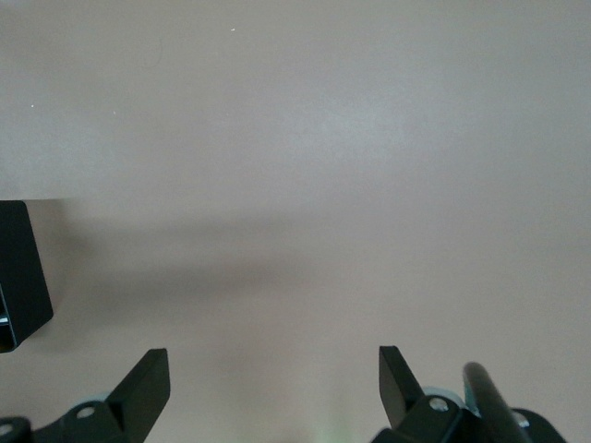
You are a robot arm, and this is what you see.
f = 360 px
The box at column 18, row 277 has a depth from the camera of 56.8 cm.
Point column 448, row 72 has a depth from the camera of 56.9 cm.
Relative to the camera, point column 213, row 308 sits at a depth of 64.3 cm.
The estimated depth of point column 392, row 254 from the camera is 62.2 cm.
